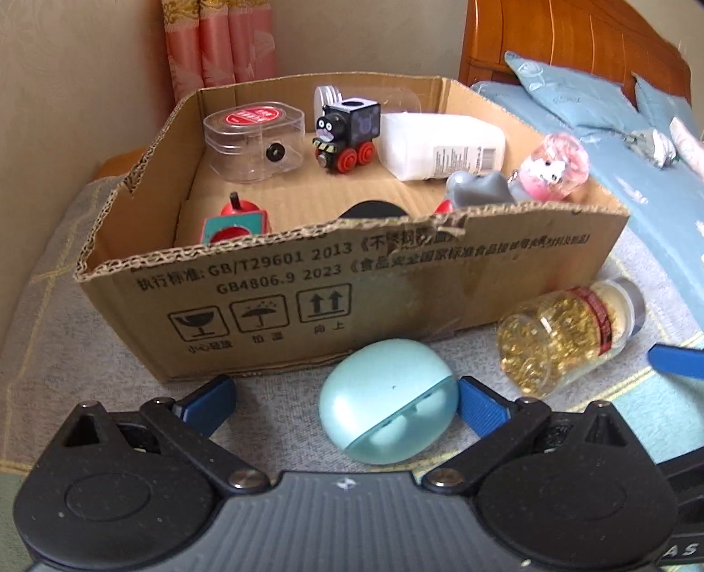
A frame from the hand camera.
Prompt: What's the range from the camera to pixel (298, 527) in metres? Roughly is fine.
Response: 0.04 meters

Prompt: Along the viewing direction, how far away is pixel (249, 78) in metres? Roughly is fine.
Response: 0.61 meters

Prompt: Could you check if pixel (171, 224) is closer to the camera than 0.3 meters? Write 1 for yes and 0 for no.
Response: 1

Prompt: Taking depth into account, what's the distance between pixel (298, 527) and pixel (171, 224) in metres? Roughly is fine.
Response: 0.20 meters

Prompt: Looking at this photo, would you say pixel (66, 217) is nearer to the camera than pixel (500, 64)? Write 1 for yes and 0 for no.
Response: 1

